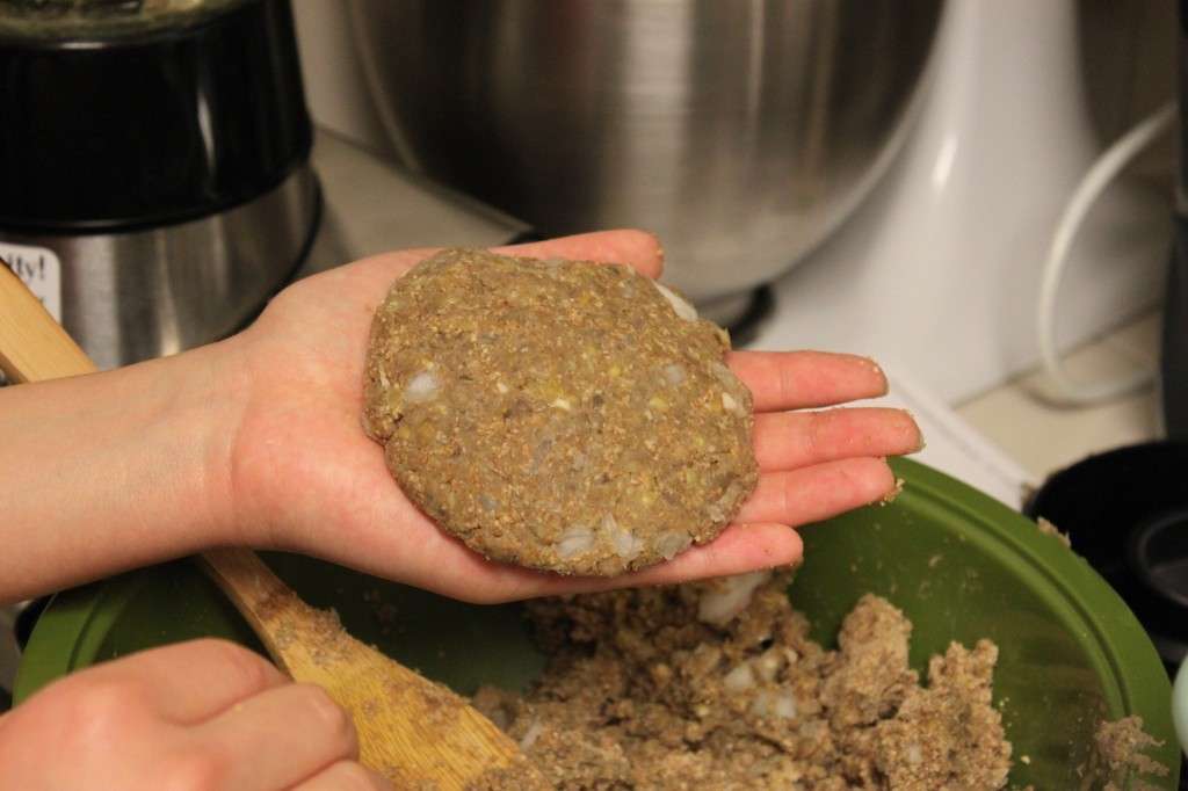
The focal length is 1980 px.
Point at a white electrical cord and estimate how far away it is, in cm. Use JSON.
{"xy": [1059, 261], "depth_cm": 71.7}
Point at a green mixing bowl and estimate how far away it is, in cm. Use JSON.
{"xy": [847, 560], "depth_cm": 54.1}
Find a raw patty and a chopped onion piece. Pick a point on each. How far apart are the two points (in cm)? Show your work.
Raw patty: pixel (556, 409), depth ~ 47.9 cm
Chopped onion piece: pixel (729, 596), depth ~ 53.7 cm
Gap in the image plane ~ 6.8 cm
Depth gap = 53.7 - 47.9 = 5.8 cm
Straight-line distance = sqrt(gap in the image plane**2 + depth gap**2) = sqrt(6.8**2 + 5.8**2) = 8.9 cm
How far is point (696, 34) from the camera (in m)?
0.581
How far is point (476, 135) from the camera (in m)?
0.639
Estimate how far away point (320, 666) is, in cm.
49.1
